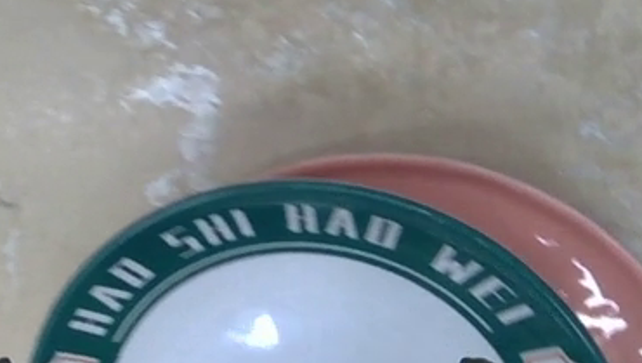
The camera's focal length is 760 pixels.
- Please tell me the depth of the spot at pixel (299, 193) as seen from the camera. A rough figure will do.
- 0.23 meters
- Is the spot at pixel (453, 296) in front of the spot at pixel (94, 245), as seen from the camera? (Y/N)
- Y
- How far is the spot at pixel (94, 245) away from the spot at pixel (278, 122)? A rough figure will do.
- 0.09 meters
- does the spot at pixel (214, 143) exceed 0.16 meters in distance from the camera
(Y/N)
- Y
- Along the viewing direction, how far away is the spot at pixel (122, 325)? A rough figure will do.
- 0.25 meters
- Check whether the distance from the camera to the spot at pixel (563, 28) exceeds 0.5 meters. (Y/N)
- N
- Next, the distance between the spot at pixel (214, 143) and the spot at pixel (299, 193). A rough figure will do.
- 0.06 meters
